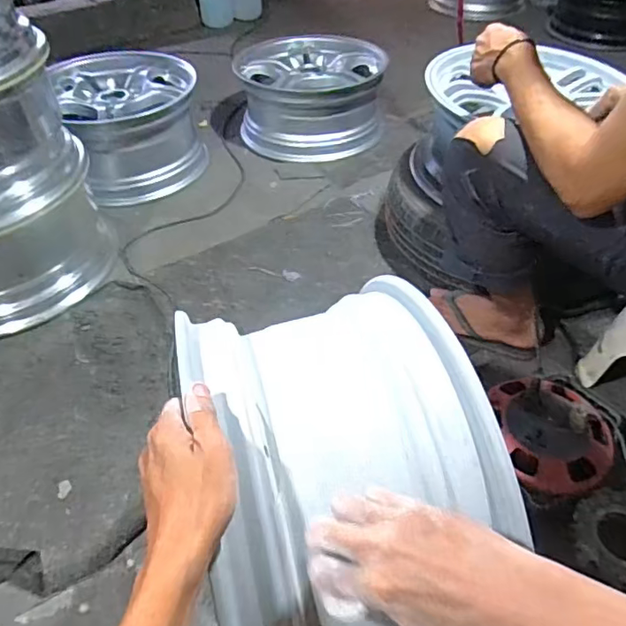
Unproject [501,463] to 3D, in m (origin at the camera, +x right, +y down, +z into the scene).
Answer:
(0.146, 0.117, 0.418)

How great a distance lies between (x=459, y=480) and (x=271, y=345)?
0.212 m

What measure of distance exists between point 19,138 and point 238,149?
0.696 m

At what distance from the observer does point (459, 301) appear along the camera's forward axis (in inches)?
42.32

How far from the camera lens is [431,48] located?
1.921 m

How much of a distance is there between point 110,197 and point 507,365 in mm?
1057

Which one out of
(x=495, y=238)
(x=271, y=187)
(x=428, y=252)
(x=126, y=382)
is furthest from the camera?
(x=271, y=187)

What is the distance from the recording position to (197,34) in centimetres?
233.3

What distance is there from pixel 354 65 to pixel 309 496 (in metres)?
1.429

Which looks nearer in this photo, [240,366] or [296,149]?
[240,366]

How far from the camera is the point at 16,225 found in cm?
106.4

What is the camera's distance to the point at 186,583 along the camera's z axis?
1.028 feet

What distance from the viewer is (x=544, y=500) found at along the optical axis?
777 mm

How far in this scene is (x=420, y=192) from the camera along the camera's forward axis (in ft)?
3.681

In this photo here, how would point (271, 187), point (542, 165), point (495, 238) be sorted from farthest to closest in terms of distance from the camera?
point (271, 187)
point (495, 238)
point (542, 165)

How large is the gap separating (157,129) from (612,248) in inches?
43.76

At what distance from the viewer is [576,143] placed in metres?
0.652

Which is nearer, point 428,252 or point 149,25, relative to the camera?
point 428,252

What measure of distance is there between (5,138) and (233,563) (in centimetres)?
92.7

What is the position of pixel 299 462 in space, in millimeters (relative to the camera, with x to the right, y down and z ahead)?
(-11, 119, 427)

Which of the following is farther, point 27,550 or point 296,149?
point 296,149

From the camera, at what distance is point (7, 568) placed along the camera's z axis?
29.98 inches

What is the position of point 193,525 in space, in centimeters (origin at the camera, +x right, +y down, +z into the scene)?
(-7.4, 13.1, 33.1)
